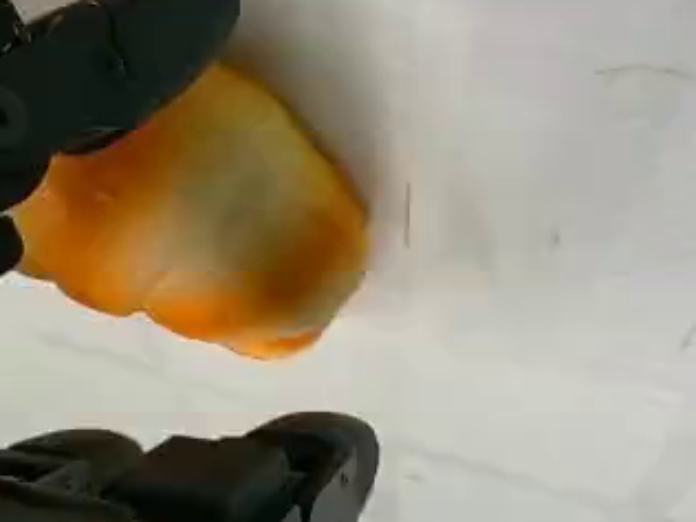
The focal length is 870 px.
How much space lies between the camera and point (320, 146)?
0.184 meters

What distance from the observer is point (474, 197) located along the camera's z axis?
18.2 cm

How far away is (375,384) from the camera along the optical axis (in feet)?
0.841

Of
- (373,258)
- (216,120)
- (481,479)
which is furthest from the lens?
(481,479)

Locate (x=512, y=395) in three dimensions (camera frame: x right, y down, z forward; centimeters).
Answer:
(4.3, 3.6, 23.6)

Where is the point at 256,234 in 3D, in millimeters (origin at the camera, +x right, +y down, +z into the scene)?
(-17, -5, 164)

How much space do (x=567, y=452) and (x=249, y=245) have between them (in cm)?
13.2

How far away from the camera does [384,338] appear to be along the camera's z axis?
235mm

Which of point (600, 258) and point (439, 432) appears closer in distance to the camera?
point (600, 258)

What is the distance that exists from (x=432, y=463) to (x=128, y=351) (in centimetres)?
11.0

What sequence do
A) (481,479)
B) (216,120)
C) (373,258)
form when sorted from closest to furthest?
(216,120) < (373,258) < (481,479)

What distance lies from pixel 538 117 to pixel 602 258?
0.126 ft

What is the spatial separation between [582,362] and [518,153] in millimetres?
68

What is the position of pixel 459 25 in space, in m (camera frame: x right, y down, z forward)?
(0.018, -0.038, 0.151)

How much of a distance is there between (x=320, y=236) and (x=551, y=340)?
0.070 m

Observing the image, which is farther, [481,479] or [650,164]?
[481,479]

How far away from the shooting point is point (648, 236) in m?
0.176

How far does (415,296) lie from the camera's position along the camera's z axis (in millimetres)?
215

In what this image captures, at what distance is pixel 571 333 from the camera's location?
0.207m

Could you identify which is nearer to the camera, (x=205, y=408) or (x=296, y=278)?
(x=296, y=278)

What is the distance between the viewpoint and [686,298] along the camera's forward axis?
7.34 inches

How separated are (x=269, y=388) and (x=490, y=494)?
8.0 centimetres

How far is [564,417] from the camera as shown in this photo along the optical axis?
237 millimetres
